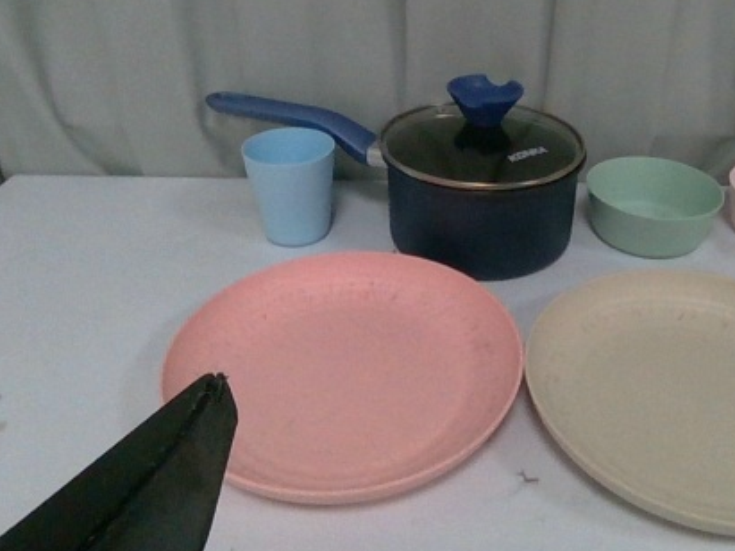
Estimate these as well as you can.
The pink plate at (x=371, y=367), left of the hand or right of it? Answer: Left
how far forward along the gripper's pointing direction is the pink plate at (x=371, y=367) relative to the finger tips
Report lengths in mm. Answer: 295 mm
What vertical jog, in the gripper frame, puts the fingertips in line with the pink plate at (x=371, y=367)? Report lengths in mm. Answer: Down 253 mm
